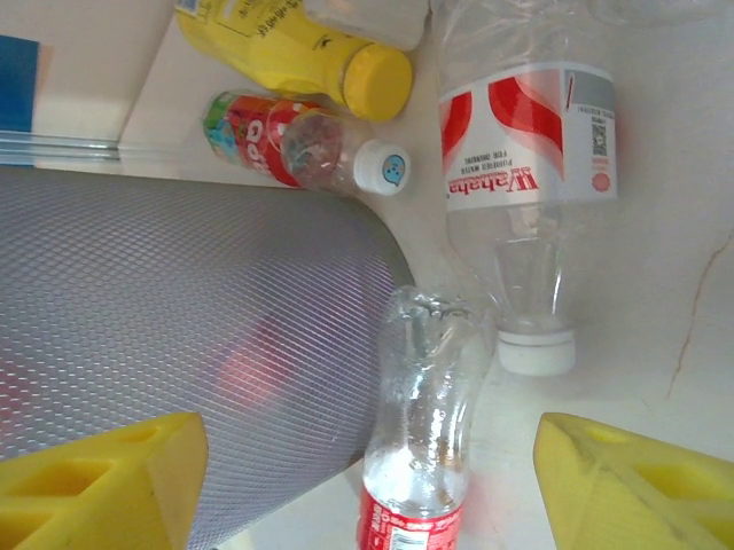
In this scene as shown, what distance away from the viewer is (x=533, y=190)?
0.533 feet

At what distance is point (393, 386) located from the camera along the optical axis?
25.7 centimetres

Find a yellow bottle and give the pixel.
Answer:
[311,52]

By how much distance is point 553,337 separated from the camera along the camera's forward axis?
0.184 meters

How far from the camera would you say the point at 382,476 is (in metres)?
0.252

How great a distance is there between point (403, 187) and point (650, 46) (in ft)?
0.485

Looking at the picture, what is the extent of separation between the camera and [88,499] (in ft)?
0.198

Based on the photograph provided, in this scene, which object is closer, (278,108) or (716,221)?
(716,221)

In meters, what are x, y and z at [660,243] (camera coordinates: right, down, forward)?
(0.121, -0.013, 0.183)

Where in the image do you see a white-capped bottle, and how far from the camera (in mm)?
[528,172], 162 mm

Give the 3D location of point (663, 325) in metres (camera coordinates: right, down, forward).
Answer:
(0.124, 0.021, 0.186)

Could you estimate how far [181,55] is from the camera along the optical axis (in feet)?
1.801

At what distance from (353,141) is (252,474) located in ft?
0.657

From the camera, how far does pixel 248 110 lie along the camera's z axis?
320 millimetres

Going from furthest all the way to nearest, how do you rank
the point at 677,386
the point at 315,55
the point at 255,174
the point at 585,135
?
the point at 255,174 → the point at 315,55 → the point at 677,386 → the point at 585,135

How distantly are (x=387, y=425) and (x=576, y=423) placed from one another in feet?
0.605

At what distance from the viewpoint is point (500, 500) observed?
259 millimetres

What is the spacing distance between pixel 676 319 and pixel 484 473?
142 mm

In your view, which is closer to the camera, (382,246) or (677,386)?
(677,386)
